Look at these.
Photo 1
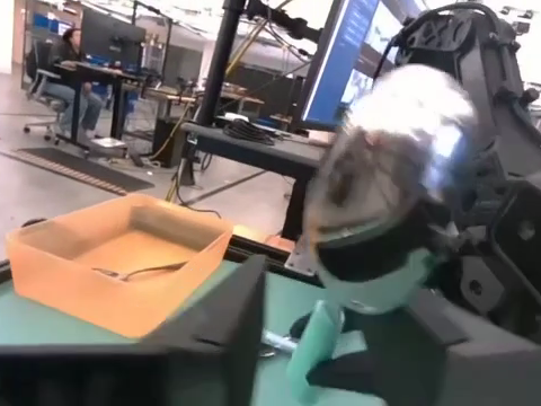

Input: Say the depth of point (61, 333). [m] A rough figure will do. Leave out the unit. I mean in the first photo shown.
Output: 0.4
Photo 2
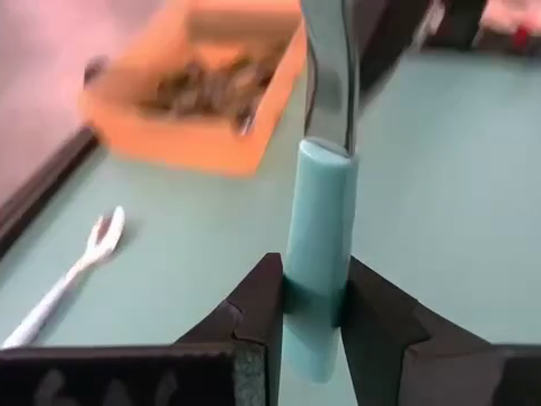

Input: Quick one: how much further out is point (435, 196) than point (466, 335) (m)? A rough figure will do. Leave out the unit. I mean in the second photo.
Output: 0.3
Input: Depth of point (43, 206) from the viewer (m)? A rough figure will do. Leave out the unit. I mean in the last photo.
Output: 0.4
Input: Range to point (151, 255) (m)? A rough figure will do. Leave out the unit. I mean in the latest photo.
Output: 0.3
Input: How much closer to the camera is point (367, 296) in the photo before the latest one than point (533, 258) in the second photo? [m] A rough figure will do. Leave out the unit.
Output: 0.2
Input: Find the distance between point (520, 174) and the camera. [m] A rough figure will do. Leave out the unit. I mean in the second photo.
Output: 0.3
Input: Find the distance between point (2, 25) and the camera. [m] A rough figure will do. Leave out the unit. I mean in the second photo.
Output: 2.6
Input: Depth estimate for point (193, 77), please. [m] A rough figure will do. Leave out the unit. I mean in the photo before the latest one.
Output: 4.4
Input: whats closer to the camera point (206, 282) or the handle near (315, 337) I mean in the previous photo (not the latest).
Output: handle near (315, 337)
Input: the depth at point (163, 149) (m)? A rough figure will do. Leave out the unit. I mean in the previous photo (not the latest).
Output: 4.0
